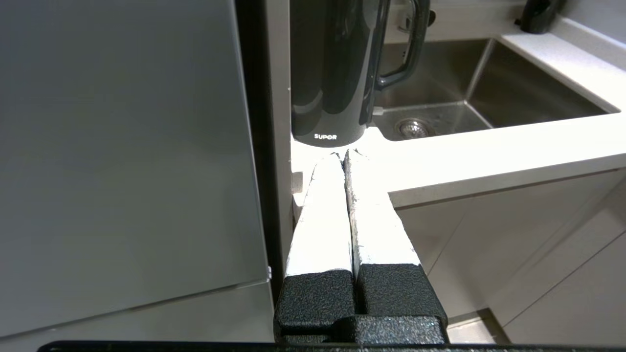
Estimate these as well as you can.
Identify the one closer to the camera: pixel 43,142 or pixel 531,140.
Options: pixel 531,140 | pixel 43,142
pixel 43,142
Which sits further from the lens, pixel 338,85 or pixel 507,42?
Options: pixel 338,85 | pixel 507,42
pixel 507,42
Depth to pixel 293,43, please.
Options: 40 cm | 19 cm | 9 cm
40 cm
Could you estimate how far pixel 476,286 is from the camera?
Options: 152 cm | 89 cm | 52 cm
89 cm
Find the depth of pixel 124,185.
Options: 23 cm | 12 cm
23 cm
